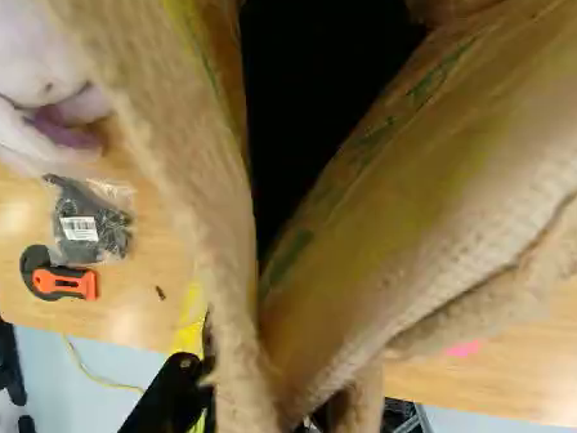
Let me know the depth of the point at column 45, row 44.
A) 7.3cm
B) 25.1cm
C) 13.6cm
B) 25.1cm
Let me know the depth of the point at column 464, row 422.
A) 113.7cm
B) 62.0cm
A) 113.7cm
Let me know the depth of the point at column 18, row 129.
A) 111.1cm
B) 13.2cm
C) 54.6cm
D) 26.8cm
D) 26.8cm
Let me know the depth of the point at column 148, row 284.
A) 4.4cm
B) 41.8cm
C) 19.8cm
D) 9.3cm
B) 41.8cm
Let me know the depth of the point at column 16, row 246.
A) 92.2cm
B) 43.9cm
B) 43.9cm
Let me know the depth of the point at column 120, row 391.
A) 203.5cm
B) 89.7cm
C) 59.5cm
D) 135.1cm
D) 135.1cm
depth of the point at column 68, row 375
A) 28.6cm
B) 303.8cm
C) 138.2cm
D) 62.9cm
C) 138.2cm
